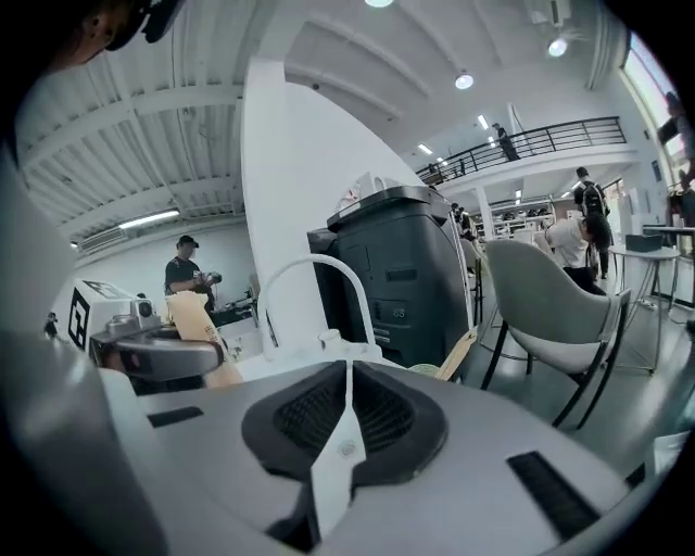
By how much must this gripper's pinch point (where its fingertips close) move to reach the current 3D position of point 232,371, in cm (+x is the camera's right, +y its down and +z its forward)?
(-10.2, 3.3, 1.5)

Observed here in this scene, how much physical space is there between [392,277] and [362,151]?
252.0 centimetres

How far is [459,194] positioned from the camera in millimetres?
4295

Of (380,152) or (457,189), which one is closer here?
(380,152)

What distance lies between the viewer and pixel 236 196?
2465mm

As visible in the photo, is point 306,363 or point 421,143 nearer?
point 306,363

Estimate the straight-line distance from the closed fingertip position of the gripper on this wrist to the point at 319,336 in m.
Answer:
0.464

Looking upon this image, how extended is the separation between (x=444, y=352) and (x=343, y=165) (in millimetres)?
2344

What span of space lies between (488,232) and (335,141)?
182.24 inches

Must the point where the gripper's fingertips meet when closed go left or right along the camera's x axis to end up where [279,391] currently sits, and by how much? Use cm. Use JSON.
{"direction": "left", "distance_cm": 2.4}

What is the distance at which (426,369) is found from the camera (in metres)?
0.280

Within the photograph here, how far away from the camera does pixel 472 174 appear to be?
12.201ft

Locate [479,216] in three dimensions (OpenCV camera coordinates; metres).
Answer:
(3.938, -1.915, 4.070)

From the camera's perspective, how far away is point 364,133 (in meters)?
2.250

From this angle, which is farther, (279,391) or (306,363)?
(306,363)

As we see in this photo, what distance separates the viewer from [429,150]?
4.656 metres

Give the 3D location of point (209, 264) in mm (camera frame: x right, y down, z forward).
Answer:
(-2967, -314, 2821)

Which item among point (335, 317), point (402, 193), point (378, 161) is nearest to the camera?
point (402, 193)

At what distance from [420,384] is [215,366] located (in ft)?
0.515

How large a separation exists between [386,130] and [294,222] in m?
6.582

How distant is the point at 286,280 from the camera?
68.7 cm

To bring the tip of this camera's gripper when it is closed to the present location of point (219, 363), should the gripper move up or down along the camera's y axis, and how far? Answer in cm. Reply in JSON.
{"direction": "down", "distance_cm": 2.0}

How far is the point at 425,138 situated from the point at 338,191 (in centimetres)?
523.9

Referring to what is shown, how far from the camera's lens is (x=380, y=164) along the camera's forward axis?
2.396 meters

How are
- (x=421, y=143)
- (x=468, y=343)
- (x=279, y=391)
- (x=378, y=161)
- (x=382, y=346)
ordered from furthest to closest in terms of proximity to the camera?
(x=421, y=143) > (x=378, y=161) > (x=382, y=346) > (x=468, y=343) > (x=279, y=391)

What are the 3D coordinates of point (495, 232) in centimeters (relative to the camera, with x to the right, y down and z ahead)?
(438.8, -140.3, 389.9)

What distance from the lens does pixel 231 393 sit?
0.164 ft
